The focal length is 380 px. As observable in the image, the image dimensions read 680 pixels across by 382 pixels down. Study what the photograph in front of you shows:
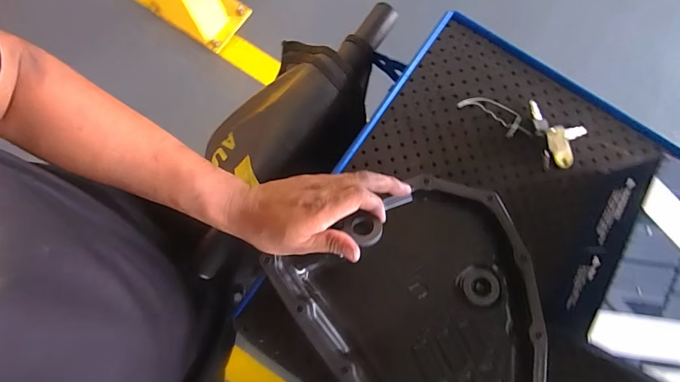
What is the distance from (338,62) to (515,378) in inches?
16.29

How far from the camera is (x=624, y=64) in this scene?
2.098m

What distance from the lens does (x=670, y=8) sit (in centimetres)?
181.8

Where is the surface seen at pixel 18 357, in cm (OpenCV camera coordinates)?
(-18.3, 9.5, 21.4)

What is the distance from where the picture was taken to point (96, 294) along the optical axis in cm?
27.0

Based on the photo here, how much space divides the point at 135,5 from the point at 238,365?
1.498m

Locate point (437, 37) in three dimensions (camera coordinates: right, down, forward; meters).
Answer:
(0.122, -0.192, 0.476)

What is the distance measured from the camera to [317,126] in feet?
1.555

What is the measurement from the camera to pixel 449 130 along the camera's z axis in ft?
1.490

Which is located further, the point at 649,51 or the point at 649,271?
the point at 649,51

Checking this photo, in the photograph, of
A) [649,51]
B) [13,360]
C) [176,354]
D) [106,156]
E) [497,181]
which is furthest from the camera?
[649,51]

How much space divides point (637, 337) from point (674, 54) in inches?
82.06

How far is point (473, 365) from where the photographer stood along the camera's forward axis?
15.55 inches

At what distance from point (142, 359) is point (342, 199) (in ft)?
0.729

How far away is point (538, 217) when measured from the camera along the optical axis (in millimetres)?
434

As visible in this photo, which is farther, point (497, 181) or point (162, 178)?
point (497, 181)

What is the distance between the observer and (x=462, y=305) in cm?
42.5

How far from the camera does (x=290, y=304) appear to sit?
15.26 inches

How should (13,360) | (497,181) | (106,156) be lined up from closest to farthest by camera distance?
(13,360) < (106,156) < (497,181)

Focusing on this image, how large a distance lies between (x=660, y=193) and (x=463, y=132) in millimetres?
195

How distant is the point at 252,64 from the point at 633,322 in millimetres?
1477

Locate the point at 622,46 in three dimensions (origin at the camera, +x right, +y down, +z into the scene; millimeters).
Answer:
(1591, -813, 2152)

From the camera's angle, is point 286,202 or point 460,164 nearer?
point 286,202
